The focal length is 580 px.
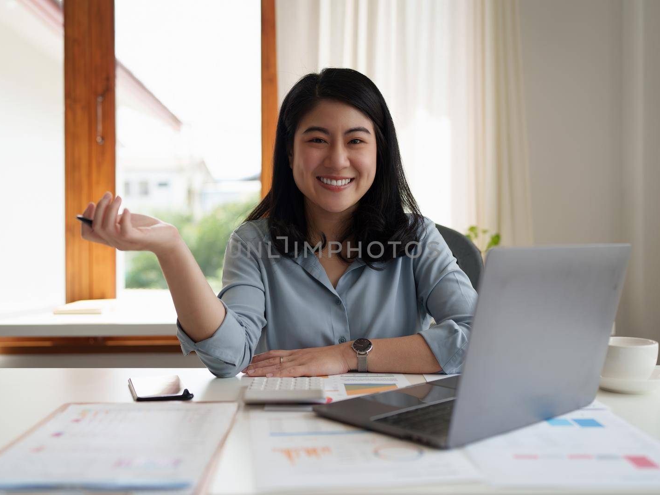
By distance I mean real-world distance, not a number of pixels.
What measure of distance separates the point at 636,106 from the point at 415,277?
1.73 meters

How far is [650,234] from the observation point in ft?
8.26

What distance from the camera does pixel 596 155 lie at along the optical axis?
2651 mm

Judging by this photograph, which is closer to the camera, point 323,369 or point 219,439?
point 219,439

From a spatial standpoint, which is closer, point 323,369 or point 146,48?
point 323,369

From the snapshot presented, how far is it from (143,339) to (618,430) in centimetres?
225

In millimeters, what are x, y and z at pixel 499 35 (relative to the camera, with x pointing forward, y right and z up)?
(2605, 764, 956)

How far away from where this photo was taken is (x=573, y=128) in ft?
8.70

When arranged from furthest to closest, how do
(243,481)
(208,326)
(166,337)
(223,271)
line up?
(166,337) → (223,271) → (208,326) → (243,481)

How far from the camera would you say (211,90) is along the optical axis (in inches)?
109

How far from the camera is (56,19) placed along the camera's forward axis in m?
2.75

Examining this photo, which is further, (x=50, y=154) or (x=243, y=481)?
(x=50, y=154)

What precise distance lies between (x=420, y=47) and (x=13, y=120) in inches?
108

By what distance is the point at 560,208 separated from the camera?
8.81 ft

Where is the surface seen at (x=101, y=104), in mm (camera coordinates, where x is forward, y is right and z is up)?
(2642, -1039, 653)

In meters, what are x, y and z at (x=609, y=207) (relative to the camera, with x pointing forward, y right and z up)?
(2.66, 1.29, 0.19)

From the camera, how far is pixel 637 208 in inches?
100

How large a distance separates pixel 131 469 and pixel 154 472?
0.09 ft

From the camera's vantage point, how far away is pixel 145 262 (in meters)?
2.90

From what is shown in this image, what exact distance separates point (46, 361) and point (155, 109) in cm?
126

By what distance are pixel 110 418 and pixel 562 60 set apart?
8.41 ft

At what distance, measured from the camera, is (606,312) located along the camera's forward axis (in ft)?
2.59

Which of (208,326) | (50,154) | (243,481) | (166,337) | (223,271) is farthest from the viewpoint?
(50,154)
